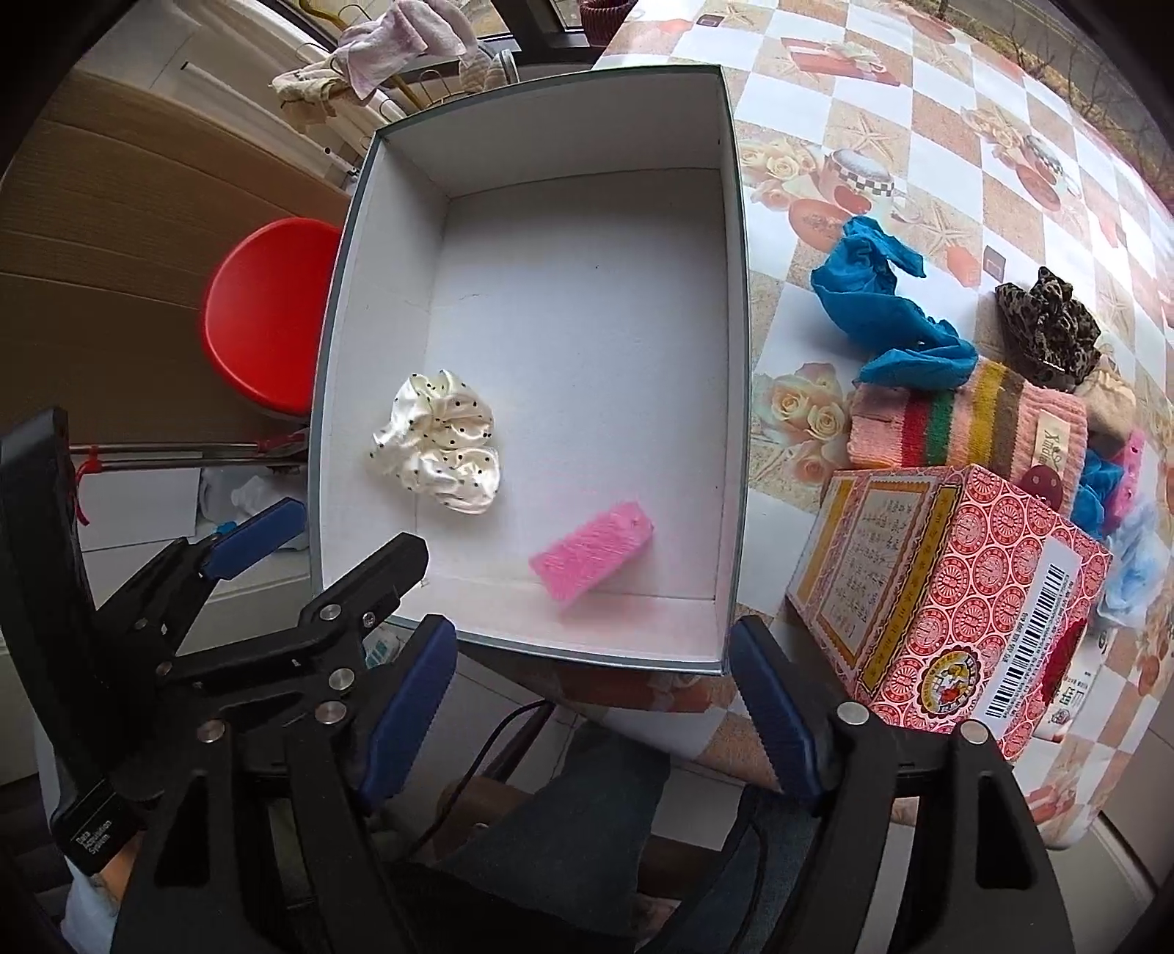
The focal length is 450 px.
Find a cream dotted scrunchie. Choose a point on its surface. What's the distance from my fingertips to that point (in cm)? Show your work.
Where the fingertips would meet: pixel (595, 626), depth ≈ 12.9 cm
Cream dotted scrunchie: pixel (436, 448), depth ≈ 25.0 cm
Ahead = object depth - fingertip depth = 25.0 - 12.9 = 12.1 cm
Right of the fingertips ≈ -9.1 cm
Down from the fingertips ≈ -6.8 cm
Straight-line distance = √(ahead² + right² + down²) = √(12.1² + (-9.1)² + (-6.8)²) = 16.6 cm
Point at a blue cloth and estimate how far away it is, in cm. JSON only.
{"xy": [880, 308], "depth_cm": 18.3}
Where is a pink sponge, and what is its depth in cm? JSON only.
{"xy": [591, 561], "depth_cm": 21.6}
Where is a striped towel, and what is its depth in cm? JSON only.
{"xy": [968, 425], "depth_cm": 16.9}
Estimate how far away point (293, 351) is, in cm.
50.7
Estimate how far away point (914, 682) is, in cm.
9.3
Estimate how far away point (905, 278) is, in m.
0.208
